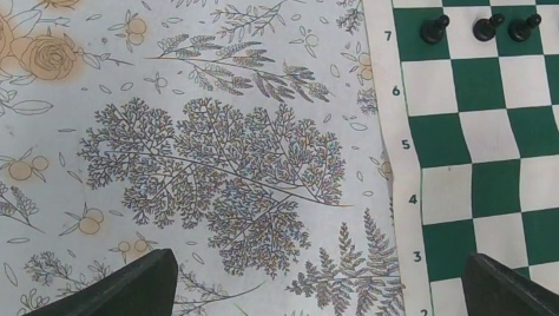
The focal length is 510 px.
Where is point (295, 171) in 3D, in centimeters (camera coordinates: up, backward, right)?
(-0.9, -31.6, 1.1)

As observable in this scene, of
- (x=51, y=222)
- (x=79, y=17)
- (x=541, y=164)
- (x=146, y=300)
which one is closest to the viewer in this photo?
(x=146, y=300)

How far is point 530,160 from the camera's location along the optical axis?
1.102 feet

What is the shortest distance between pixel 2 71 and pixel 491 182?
0.305m

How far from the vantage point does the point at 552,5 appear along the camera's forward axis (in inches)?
14.17

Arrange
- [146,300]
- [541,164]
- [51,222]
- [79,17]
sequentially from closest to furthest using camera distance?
[146,300]
[51,222]
[79,17]
[541,164]

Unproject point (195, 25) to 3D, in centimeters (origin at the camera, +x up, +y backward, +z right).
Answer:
(8.0, -32.4, -5.0)

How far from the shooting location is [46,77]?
307 millimetres

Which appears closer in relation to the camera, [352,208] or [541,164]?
[352,208]

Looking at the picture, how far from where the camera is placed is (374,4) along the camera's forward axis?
0.341 metres

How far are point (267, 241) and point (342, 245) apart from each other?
1.86 inches

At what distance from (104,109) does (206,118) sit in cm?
5.8

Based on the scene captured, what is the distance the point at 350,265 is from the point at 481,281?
0.186 metres

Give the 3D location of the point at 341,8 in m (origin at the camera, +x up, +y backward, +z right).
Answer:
(0.097, -0.338, 0.041)

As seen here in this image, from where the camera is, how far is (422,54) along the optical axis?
1.114 ft

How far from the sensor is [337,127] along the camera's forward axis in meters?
0.324

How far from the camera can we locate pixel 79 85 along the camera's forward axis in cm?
30.9

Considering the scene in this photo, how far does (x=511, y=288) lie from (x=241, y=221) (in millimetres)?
212

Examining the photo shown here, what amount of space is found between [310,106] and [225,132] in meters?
0.056

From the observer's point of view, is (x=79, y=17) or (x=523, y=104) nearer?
(x=79, y=17)

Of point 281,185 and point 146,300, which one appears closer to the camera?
point 146,300

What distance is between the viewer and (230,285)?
299 millimetres

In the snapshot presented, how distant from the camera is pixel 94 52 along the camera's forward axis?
313 millimetres
